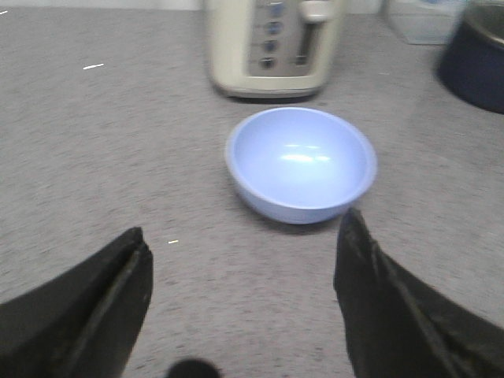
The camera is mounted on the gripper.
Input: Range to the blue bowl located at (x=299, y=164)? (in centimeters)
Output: Somewhere near 40 centimeters.
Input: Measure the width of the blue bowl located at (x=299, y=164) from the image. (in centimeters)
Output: I'd say 13 centimeters.
